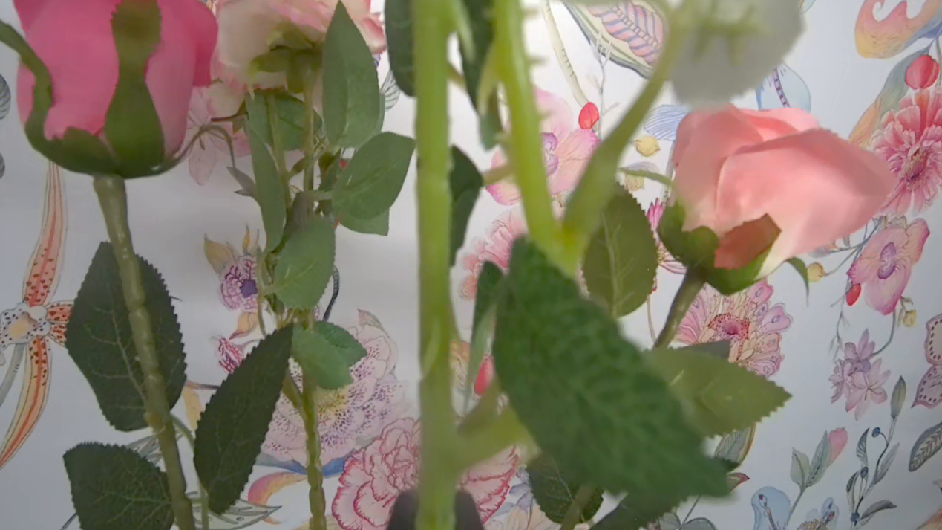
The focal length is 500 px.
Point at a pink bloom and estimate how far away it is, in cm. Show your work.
Position in the image: (921, 143)
Endpoints: (913, 94), (930, 203)
Apparent size = √((930 − 913)² + (203 − 94)²) = 110 px
Real size ≈ 11.0 cm
Distance from the camera = focal length × real size / apparent size = 500 × 11.0 / 110 = 50.0 cm
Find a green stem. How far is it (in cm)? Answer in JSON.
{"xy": [149, 360], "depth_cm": 14.9}
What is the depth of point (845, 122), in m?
0.46
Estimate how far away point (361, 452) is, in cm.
40.4
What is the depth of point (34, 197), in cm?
30.9
